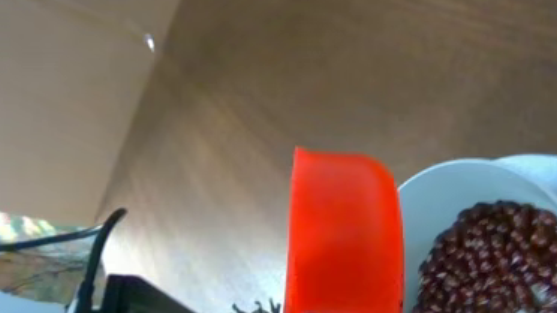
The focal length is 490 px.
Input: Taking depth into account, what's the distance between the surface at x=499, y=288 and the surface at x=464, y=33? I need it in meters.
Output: Around 0.190 m.
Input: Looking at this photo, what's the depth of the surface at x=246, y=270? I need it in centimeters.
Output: Around 49.1 cm.
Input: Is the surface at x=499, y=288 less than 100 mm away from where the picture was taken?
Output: No.
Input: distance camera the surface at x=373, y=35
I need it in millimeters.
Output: Around 418 mm.
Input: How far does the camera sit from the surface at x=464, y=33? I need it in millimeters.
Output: Around 338 mm.
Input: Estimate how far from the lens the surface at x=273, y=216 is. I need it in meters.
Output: Around 0.474 m.
